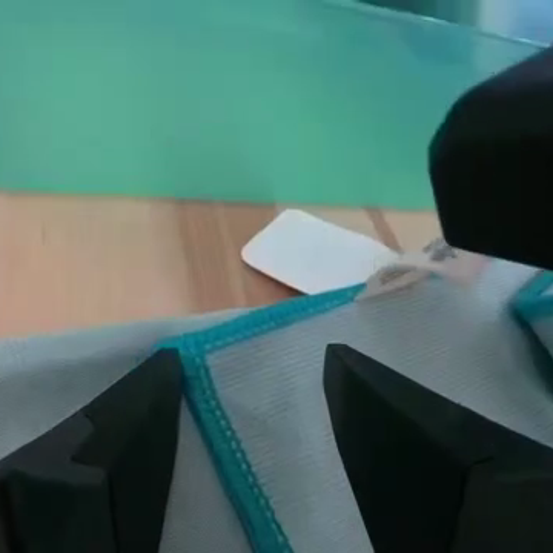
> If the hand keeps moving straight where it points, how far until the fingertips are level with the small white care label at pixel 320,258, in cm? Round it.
4 centimetres.
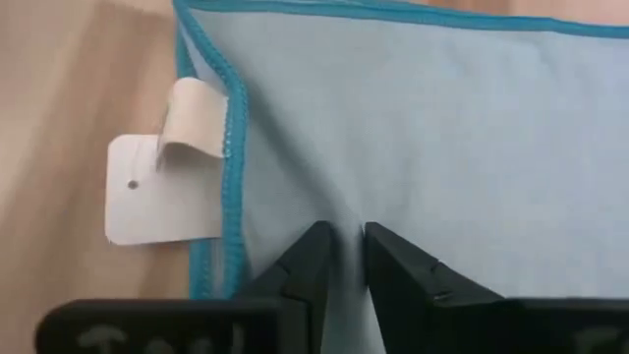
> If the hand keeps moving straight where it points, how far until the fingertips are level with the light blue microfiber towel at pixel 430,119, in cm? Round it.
4 centimetres.
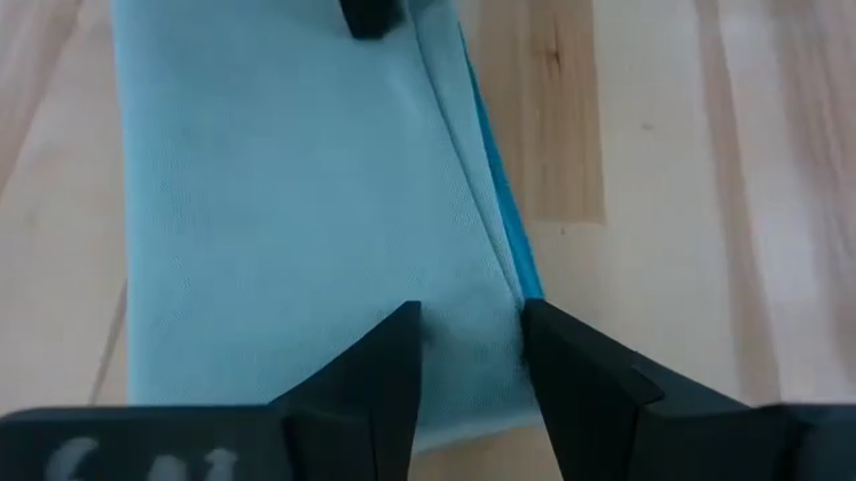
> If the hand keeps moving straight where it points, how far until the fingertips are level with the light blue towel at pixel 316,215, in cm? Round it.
2 centimetres.
